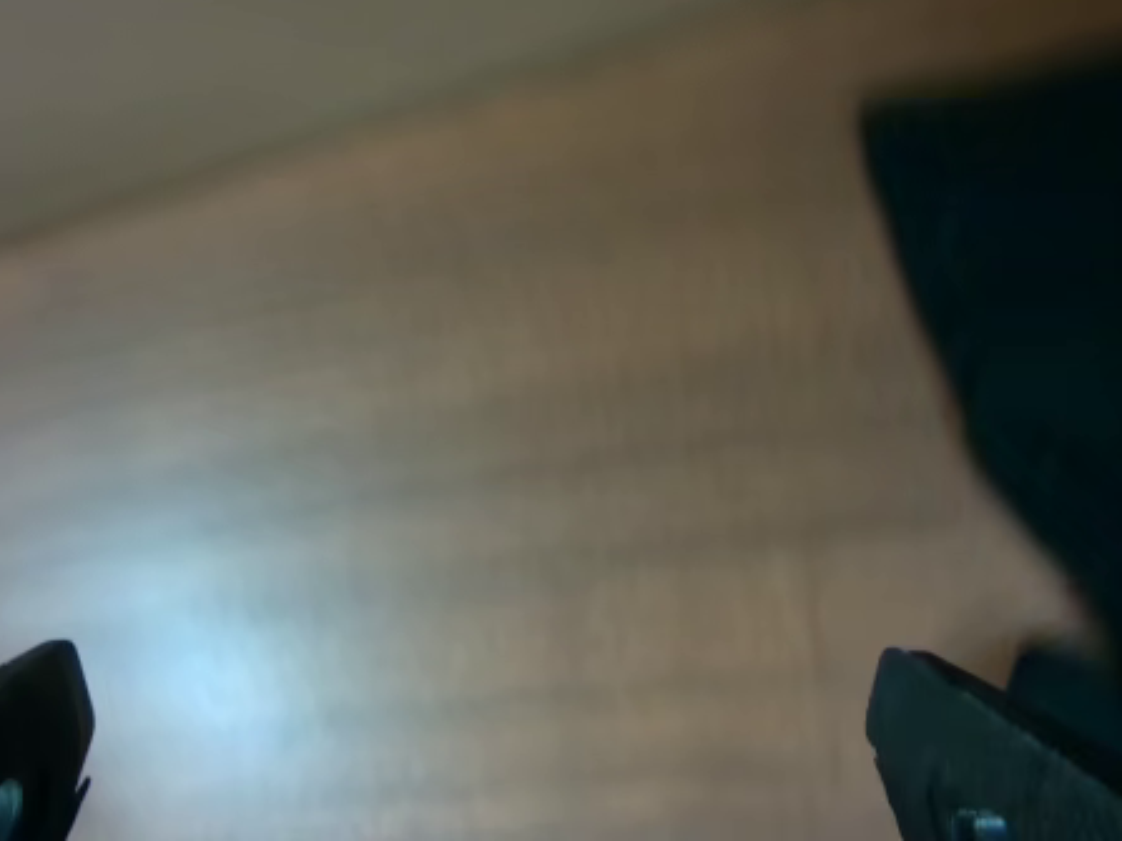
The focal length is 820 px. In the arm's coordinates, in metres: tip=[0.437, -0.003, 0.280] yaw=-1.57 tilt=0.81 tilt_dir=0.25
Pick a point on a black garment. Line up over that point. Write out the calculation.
Black garment: at (1093, 192)
Spot straight below the gripper: (661, 687)
Error right in the image ≈ 0.203 m
Error up in the image ≈ 0.208 m
Image right, in the arm's axes = (cos(yaw), sin(yaw)) = (cos(-1.57), sin(-1.57)) = (0.001, -1.000)
Image up, in the arm's axes = (-sin(yaw), cos(yaw)) = (1.000, 0.001)
Move = error right × image right + error up × image up = 0.203 × (0.001, -1.000) + 0.208 × (1.000, 0.001) = (0.208, -0.203) m
New position = tip + move = (0.437, -0.003) + (0.208, -0.203) = (0.645, -0.206) m
Distance to move = √(0.208² + (-0.203)²) = 0.291 m
Lined up to begin with (within 0.02 m)? 0.291 ≥ 0.02, so no
